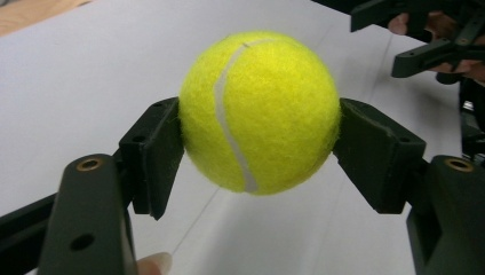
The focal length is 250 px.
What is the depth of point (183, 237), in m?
0.178
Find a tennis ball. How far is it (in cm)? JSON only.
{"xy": [260, 107], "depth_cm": 6.9}
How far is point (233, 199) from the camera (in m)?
0.202
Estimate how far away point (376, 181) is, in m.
0.071
